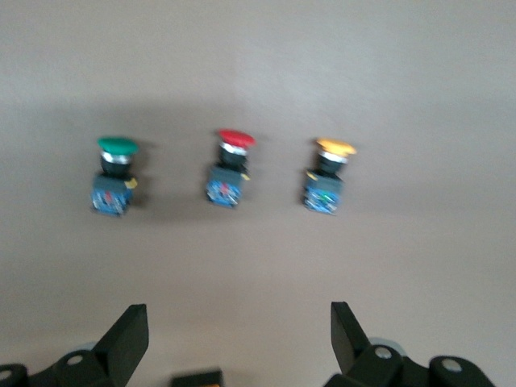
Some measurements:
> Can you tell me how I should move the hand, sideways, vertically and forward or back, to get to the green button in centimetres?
Left 13.2 cm / up 9.1 cm / forward 16.0 cm
